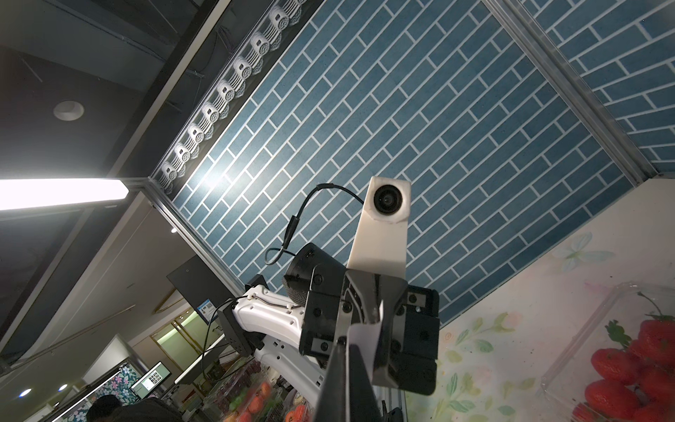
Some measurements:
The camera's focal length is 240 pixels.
Prompt: From this vantage point, how far off is the spot at pixel (412,50)? Reply in plain English.
Response: The spot at pixel (412,50) is at a depth of 24.0 inches.

Prompt: At what distance from the camera does the spot at pixel (546,148) appear? Reply in plain English.
Response: Relative to the camera, the spot at pixel (546,148) sits at a depth of 23.2 inches.

Prompt: Tell me the distance from the viewpoint to the spot at pixel (447,157). Reply in plain English.
Response: The distance between the lens and the spot at pixel (447,157) is 25.0 inches.

